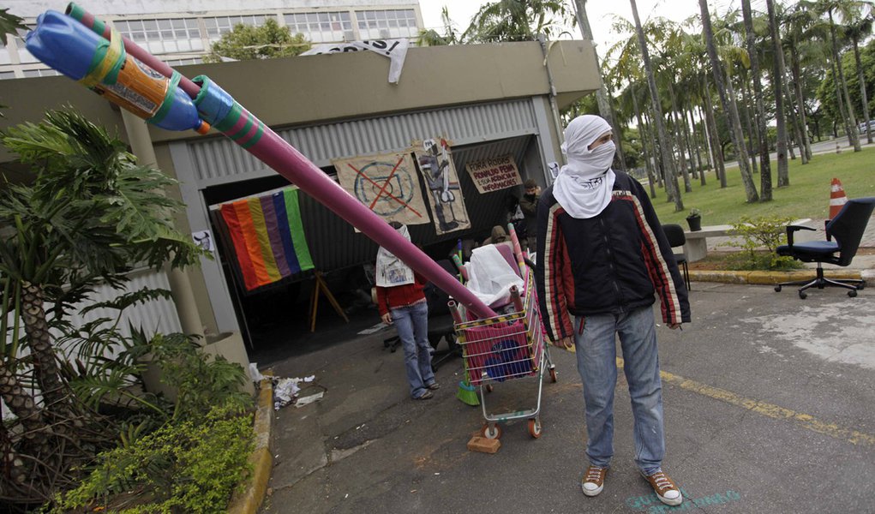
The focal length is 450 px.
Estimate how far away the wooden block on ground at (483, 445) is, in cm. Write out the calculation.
Opposite edges: (468, 442), (499, 448)
True size ≈ 24.6 cm
Size in pixels = √((499 - 468)² + (448 - 442)²) = 32 px
Depth = focal length × true size / size in pixels = 450 × 24.6 / 32 = 345.9 cm
